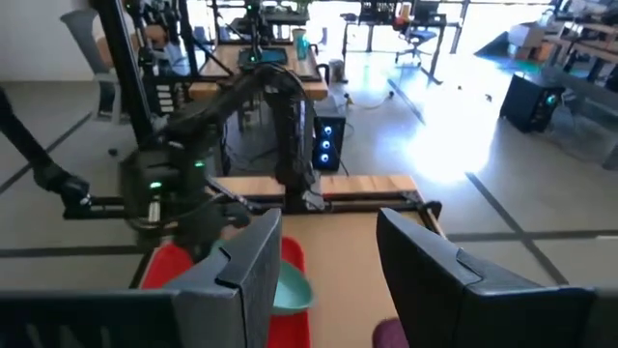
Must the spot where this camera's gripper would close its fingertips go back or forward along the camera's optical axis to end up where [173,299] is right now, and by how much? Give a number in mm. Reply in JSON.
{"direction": "back", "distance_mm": 73}

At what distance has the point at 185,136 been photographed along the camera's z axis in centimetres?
46.4

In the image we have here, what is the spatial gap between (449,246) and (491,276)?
15 mm

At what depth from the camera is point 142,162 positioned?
0.425 meters

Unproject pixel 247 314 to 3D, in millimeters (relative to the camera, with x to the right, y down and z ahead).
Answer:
(-13, 29, 65)

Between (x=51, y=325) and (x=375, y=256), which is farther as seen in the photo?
(x=375, y=256)

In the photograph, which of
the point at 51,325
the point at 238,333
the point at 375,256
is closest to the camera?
the point at 51,325

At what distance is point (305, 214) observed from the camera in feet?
2.957

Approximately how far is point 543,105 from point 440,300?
12.810 ft

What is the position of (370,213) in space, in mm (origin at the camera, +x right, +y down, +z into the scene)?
(178, 111, 909)

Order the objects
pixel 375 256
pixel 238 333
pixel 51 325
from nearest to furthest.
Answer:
pixel 51 325
pixel 238 333
pixel 375 256

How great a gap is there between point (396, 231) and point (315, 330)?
0.610 meters

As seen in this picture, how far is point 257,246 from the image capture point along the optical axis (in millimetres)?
77

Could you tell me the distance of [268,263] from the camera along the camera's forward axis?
0.272 feet

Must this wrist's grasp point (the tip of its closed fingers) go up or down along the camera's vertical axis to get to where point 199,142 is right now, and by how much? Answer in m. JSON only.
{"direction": "up", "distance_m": 0.066}

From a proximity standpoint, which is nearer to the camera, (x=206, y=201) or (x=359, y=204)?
(x=206, y=201)

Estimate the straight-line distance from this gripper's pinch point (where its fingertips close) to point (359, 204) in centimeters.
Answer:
81.3

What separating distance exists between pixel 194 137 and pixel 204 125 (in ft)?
0.077

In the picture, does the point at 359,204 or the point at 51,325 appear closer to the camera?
the point at 51,325

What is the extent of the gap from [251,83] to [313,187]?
442mm

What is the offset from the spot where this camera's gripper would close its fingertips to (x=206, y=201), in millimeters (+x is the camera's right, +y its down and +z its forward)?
(-169, 23, 376)

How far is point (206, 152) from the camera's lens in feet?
1.563

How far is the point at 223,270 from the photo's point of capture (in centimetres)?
6.6

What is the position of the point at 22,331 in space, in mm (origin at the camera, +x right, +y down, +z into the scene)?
(-32, 17, 35)

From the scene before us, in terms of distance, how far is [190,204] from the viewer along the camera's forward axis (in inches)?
18.53

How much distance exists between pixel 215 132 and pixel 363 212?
558mm

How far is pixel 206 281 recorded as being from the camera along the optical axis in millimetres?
61
